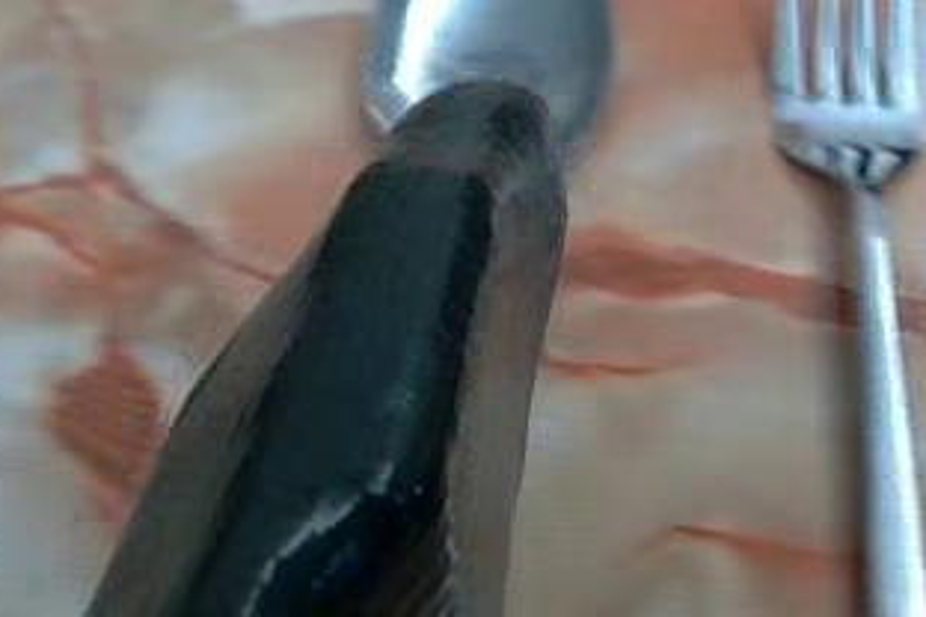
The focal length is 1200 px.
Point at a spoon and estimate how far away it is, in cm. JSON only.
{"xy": [491, 10], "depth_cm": 19.1}
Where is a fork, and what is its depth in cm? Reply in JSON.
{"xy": [871, 366], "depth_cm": 15.9}
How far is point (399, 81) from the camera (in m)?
0.187
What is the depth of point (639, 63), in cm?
20.6
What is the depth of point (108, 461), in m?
0.154
